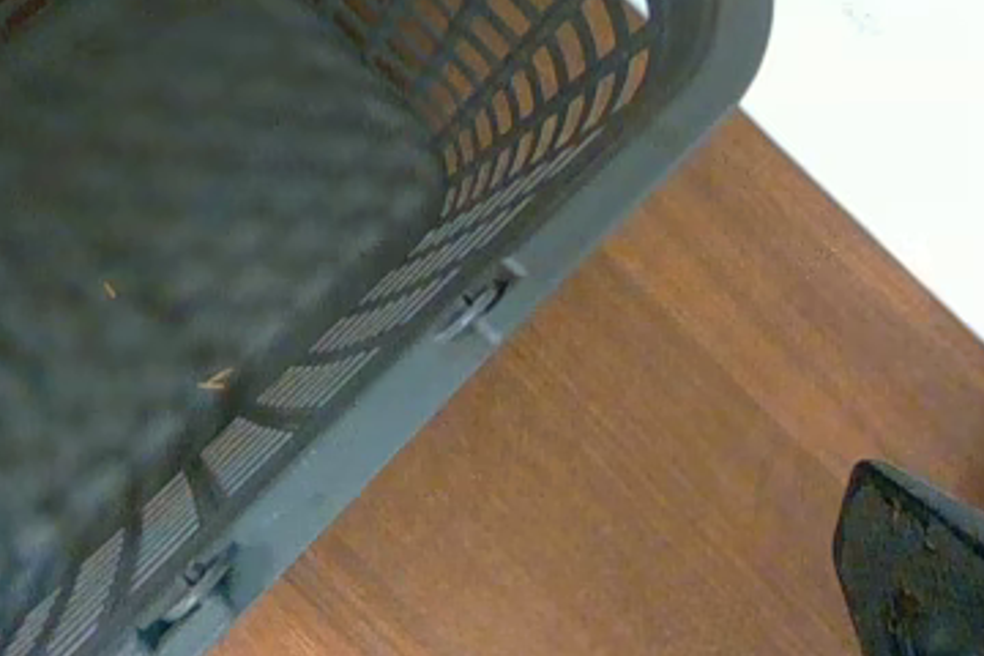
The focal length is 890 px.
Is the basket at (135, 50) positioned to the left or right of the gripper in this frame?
My answer: left.
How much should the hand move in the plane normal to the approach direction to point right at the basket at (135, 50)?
You'd move 15.2 centimetres left and 6.8 centimetres down.
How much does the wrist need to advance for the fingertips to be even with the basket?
Still 40.8 centimetres.
